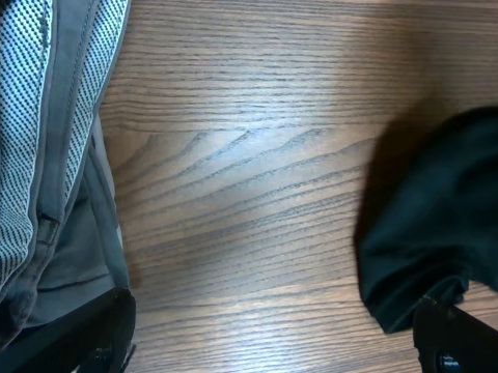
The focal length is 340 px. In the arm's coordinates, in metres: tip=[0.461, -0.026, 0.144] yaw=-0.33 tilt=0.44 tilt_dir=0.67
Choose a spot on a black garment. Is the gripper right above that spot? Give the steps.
Black garment: pixel (494, 219)
Spot straight below the gripper: (224, 215)
Error right in the picture ≈ 0.225 m
Error up in the picture ≈ -0.009 m
Picture right, in the arm's axes = (cos(yaw), sin(yaw)) = (cos(-0.33), sin(-0.33)) = (0.946, -0.324)
Picture up, in the arm's axes = (-sin(yaw), cos(yaw)) = (0.324, 0.946)
Move = error right × picture right + error up × picture up = 0.225 × (0.946, -0.324) + (-0.009) × (0.324, 0.946) = (0.210, -0.081) m
Goal = tip + move = (0.461, -0.026) + (0.210, -0.081) = (0.671, -0.107) m
Length of the move = √(0.210² + (-0.081)²) = 0.225 m
Lined up (within 0.02 m)? 0.225 ≥ 0.02, so no
